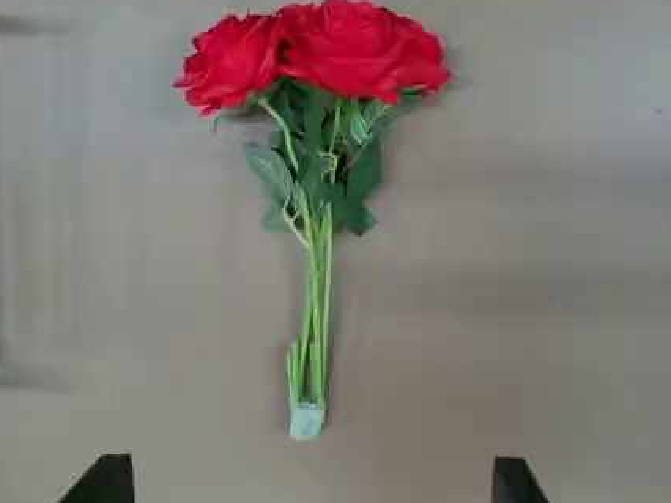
Query: How far does the camera sit from the spot at pixel (172, 324)?
Result: 57.8 cm
Query: Judging from the image, how far is the spot at pixel (323, 387) from the spot at pixel (648, 180)?
Result: 35.0 cm
Query: How much distance separates the camera from the spot at pixel (657, 292)?
Result: 56.0 cm
